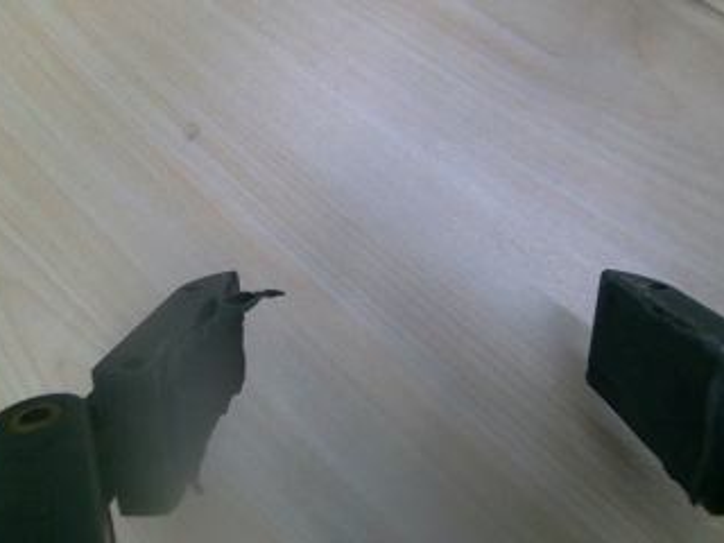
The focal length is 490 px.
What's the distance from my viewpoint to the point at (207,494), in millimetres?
135
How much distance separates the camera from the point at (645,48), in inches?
5.0
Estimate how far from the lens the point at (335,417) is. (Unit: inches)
5.1
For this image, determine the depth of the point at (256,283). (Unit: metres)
0.142
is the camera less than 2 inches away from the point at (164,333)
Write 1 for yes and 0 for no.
0
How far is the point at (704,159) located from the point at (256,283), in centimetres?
12.1
